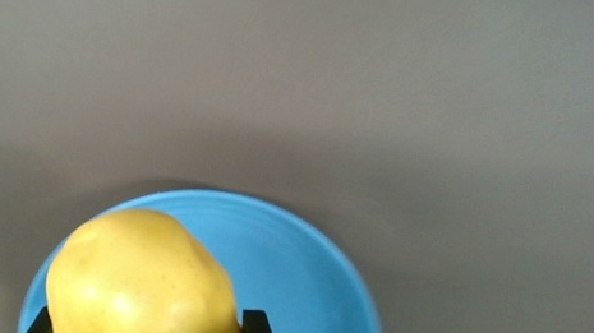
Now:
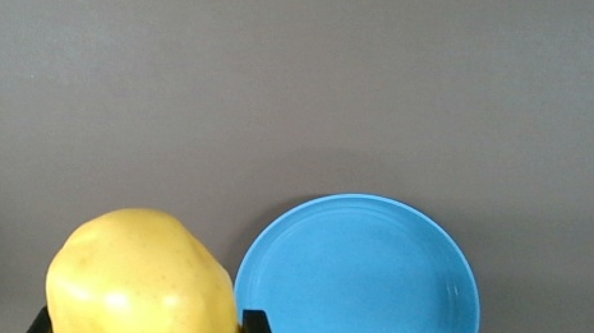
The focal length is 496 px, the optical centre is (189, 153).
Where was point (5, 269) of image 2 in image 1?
out of view
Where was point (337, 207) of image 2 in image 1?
[204, 204]
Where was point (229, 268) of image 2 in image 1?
[31, 265]
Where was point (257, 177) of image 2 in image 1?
[90, 137]
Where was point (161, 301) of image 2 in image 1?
moved
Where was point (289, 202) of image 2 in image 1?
[134, 183]
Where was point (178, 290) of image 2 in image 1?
moved
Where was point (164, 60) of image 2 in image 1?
out of view
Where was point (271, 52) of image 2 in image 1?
out of view
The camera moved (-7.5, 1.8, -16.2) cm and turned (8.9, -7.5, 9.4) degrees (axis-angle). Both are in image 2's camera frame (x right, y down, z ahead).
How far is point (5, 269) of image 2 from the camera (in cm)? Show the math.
Match in image 1: out of view, so can't triangulate
Depth ≈ 47.4 cm
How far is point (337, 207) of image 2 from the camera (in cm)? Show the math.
Match in image 1: (204, 204)
Lens distortion: small
With the camera's turn undone = (204, 204) rotated by (-8.9, 7.5, -9.4) degrees = (286, 276)
Shift in y = 276 - 207 = 69 px
Pixels from centre = 276 - 153 = 123 px
Depth = (focal length × move down - pixels from centre × move ahead) / shift = (496 × 1.8 - 123 × (-16.2)) / 69 = (892.8 - (-1992.6)) / 69 = 2885.4 / 69 = 41.8 cm
